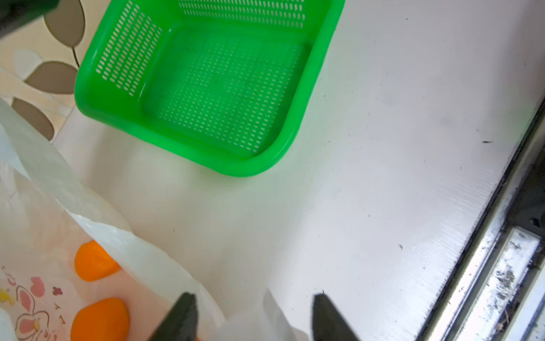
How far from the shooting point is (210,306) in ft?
0.711

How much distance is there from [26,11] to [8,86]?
0.524m

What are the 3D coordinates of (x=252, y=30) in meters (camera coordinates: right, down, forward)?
(-0.034, -0.218, 0.395)

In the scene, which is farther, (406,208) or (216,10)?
(216,10)

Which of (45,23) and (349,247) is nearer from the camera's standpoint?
(349,247)

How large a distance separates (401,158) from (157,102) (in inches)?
15.62

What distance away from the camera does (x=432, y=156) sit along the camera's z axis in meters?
0.289

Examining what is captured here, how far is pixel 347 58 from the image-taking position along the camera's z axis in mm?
342

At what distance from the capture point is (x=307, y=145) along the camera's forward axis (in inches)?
13.03

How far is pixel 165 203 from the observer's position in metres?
0.372

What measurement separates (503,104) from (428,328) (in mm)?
242

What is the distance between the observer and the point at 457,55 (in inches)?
12.05

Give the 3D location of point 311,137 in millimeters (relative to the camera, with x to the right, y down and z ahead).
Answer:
(52, -42, 332)

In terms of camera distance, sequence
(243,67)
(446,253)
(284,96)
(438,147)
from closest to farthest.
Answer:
(446,253)
(438,147)
(284,96)
(243,67)

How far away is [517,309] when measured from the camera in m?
0.242

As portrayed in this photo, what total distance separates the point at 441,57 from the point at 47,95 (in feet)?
2.298

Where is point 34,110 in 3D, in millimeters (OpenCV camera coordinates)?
(-496, -116, 458)

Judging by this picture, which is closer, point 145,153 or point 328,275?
point 328,275

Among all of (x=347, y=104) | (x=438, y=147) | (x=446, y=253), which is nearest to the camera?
(x=446, y=253)

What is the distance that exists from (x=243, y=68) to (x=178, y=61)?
13.5 cm

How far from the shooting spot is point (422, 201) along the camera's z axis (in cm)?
28.2

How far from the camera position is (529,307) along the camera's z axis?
0.241 m

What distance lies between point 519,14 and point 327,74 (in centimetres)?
21.8
